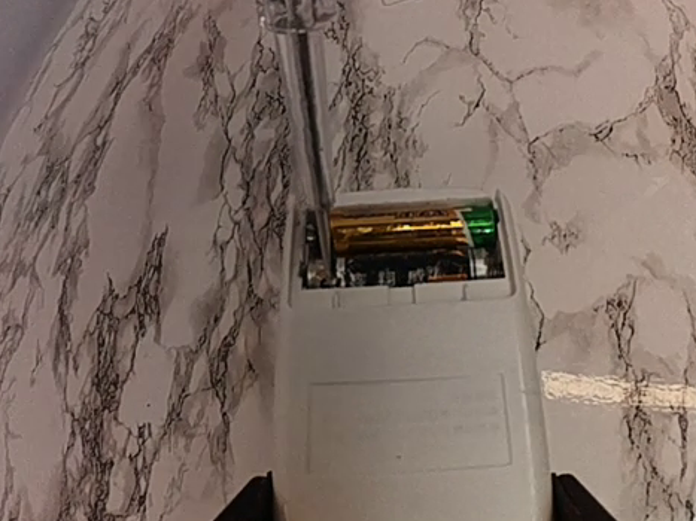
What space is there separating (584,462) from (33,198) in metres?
0.461

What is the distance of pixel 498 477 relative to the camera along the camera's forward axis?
81 millimetres

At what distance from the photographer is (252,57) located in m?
0.334

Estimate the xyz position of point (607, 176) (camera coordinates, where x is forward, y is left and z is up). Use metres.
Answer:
(0.215, -0.123, 0.040)

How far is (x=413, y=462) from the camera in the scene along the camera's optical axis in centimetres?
8.5

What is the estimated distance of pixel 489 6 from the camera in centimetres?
27.3

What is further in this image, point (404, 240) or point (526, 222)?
point (526, 222)

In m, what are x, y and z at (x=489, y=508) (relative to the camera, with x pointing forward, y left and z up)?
(0.079, -0.024, -0.044)

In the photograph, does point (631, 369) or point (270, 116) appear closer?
point (631, 369)

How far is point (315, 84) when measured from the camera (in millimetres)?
81

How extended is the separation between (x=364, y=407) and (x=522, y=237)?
15.7cm

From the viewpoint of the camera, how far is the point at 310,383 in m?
0.097

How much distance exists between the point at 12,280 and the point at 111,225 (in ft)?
0.438

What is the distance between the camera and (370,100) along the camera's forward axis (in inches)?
11.09

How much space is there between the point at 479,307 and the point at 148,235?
27.0cm

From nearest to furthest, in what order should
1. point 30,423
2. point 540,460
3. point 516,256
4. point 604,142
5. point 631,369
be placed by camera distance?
1. point 540,460
2. point 516,256
3. point 631,369
4. point 604,142
5. point 30,423

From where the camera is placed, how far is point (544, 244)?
218 mm

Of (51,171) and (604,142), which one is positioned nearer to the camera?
(604,142)

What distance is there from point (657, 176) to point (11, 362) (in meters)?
0.461

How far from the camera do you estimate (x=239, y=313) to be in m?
0.270

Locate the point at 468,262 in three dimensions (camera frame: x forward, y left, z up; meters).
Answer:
(0.110, -0.027, -0.001)

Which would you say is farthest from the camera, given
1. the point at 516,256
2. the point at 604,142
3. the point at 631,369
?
the point at 604,142

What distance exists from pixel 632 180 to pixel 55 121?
482mm
